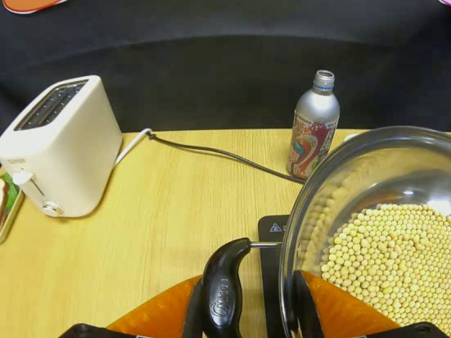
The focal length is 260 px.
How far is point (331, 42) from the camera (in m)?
0.478
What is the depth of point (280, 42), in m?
0.476
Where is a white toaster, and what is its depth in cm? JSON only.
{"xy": [61, 145], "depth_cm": 25.4}
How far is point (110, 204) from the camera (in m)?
0.351
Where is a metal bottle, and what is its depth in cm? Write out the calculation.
Pixel: (314, 126)
Endpoints: (293, 120), (335, 129)
Size in pixels = √((335 - 293)² + (129 - 120)²) = 43 px
Physical size ≈ 5.7 cm
Depth = focal length · physical size / size in pixels = 260 · 5.7 / 43 = 34.5 cm
